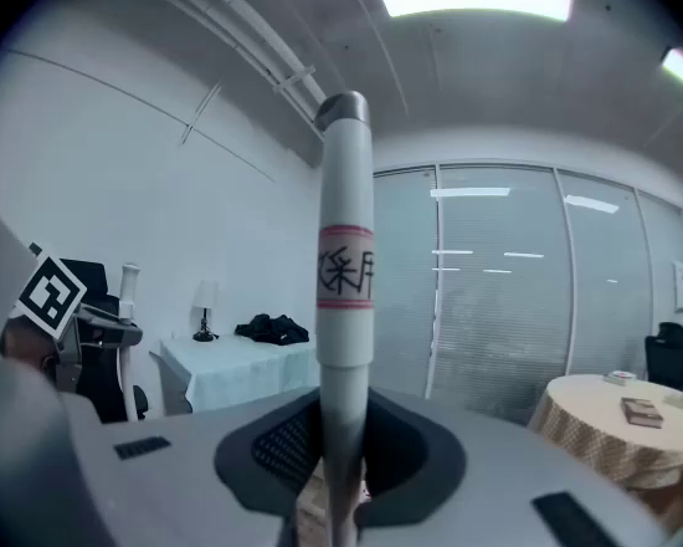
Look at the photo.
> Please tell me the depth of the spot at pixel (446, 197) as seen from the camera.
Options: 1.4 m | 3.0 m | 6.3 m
1.4 m
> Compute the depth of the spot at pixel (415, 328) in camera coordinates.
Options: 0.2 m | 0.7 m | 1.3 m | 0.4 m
1.3 m
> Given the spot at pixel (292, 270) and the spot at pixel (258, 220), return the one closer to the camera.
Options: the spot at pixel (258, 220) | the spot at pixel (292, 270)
the spot at pixel (258, 220)
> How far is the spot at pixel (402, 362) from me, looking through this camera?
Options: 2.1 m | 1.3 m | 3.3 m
1.3 m
